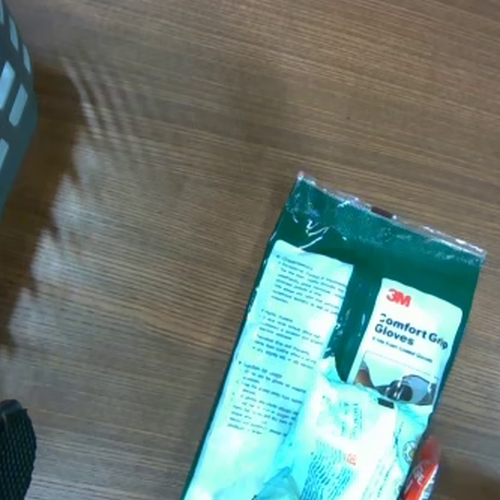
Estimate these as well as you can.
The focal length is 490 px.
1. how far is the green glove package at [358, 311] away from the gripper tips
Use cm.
20.9 centimetres.
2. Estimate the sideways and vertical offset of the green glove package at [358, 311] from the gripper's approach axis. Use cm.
4.3 centimetres to the right; 9.1 centimetres down.
